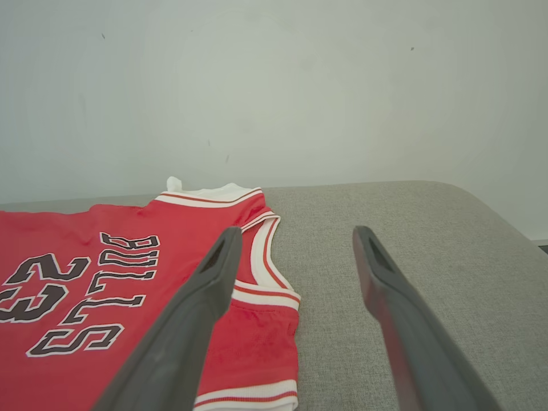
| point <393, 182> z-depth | 0.453 m |
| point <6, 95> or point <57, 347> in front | point <57, 347> |
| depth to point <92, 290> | 0.272 m |
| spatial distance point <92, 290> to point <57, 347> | 0.053 m |
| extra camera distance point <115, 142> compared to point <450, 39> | 0.127 m |
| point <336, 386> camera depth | 0.189 m |
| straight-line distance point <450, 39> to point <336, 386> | 0.600 m |
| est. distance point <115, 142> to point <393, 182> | 0.554 m |
